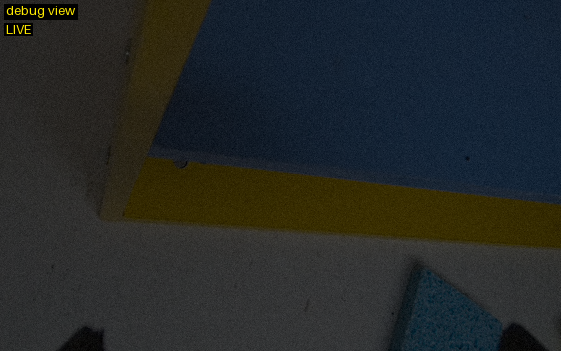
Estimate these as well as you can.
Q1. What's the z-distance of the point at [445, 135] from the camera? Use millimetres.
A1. 226 millimetres

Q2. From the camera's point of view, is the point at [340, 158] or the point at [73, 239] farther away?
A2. The point at [73, 239]

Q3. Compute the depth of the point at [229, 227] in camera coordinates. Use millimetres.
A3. 325 millimetres

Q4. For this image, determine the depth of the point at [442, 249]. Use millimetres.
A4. 386 millimetres

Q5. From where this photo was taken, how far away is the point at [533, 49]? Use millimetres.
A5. 270 millimetres

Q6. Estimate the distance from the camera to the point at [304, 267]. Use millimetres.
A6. 339 millimetres

